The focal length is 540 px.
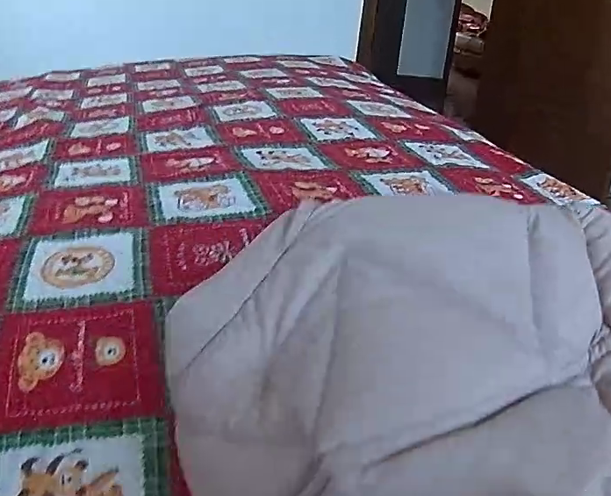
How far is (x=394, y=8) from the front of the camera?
373.5 centimetres

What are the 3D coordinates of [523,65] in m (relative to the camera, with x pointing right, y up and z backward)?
(1.034, 0.934, -2.399)

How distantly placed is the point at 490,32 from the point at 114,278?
2778 millimetres

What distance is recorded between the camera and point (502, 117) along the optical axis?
8.567ft

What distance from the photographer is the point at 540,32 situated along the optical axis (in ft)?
7.393

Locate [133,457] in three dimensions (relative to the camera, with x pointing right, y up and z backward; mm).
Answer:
(-74, -85, -207)

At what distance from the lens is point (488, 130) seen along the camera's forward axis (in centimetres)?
273.7

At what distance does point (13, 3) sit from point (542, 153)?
2.338 metres

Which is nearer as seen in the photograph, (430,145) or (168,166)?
(168,166)

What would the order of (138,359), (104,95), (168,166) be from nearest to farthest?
1. (138,359)
2. (168,166)
3. (104,95)

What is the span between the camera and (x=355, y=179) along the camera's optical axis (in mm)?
503

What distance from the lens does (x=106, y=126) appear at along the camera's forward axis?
65.2 centimetres

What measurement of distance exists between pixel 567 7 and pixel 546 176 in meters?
1.997

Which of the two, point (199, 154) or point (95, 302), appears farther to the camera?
point (199, 154)

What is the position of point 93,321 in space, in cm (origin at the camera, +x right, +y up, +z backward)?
(-12.0, -3.8, -28.9)

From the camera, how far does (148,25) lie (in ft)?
6.304

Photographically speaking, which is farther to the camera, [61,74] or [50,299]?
[61,74]

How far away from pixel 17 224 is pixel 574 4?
94.21 inches

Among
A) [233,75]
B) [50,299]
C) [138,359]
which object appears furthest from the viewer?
[233,75]

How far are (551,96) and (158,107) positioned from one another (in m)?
2.076

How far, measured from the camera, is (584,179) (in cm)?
211.4

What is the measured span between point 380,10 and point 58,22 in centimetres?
257.8

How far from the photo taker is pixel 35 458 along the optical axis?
0.658 ft
